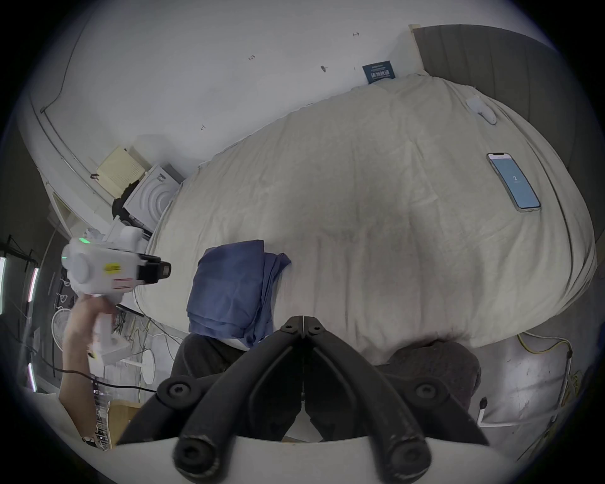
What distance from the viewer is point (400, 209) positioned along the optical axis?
255 mm

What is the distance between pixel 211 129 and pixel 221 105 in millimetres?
224

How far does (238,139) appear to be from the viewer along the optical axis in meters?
1.171

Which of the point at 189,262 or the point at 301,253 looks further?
the point at 189,262

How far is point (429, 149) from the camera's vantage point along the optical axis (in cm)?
27.5

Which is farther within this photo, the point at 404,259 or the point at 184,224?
the point at 184,224

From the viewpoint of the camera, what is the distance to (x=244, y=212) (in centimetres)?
46.4

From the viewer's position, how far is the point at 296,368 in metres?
0.081

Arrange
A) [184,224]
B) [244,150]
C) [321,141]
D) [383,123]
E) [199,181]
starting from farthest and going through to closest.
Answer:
[199,181] → [244,150] → [184,224] → [321,141] → [383,123]

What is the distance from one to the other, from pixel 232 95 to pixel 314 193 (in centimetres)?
112.2

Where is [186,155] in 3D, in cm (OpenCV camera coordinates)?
(-105.9, -79.5, 129.4)

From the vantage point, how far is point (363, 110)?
0.477 metres

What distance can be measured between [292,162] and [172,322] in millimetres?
608

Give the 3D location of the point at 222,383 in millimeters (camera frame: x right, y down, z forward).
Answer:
(-28, 50, 46)

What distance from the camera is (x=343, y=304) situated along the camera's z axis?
0.232 meters

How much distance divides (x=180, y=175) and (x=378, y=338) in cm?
205.8

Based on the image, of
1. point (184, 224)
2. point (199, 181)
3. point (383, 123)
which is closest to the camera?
point (383, 123)

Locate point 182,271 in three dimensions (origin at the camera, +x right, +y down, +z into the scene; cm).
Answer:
(-38.8, 9.5, 49.3)

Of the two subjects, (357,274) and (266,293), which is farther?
(266,293)

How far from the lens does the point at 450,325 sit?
0.489 ft

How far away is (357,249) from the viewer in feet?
0.857

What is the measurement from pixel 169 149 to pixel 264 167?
1.439 meters

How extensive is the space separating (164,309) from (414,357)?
0.697 m
